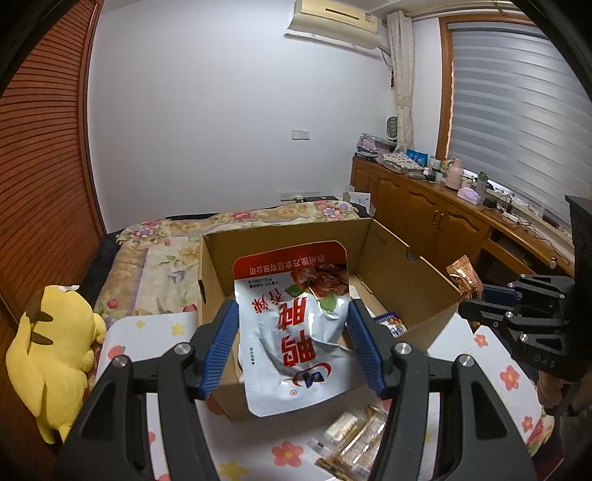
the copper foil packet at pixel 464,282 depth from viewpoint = 16cm.
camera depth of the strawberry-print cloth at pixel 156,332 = 30cm.
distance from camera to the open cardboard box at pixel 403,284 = 34cm.
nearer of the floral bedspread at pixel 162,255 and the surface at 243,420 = The surface at 243,420.
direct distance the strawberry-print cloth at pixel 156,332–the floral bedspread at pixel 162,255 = 72cm.
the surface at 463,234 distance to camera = 114cm.
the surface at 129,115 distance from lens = 128cm.
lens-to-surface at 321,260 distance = 12cm.
